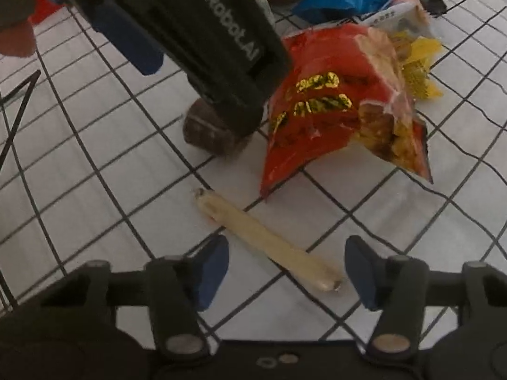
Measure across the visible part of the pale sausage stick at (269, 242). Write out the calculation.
Actual size ≈ 8.7 cm
Opposite edges: (195, 196), (339, 286)
Size in the image = √((339 − 195)² + (286 − 196)²) = 170 px
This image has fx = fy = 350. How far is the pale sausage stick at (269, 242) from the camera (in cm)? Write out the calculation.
Distance = focal length × actual size / size in the image = 350 × 8.7 / 170 = 17.9 cm
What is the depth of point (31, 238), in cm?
16.1
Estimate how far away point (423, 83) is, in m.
0.23
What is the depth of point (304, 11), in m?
0.25
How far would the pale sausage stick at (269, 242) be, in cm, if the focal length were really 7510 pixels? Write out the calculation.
Distance = focal length × actual size / size in the image = 7510 × 8.7 / 170 = 384.3 cm
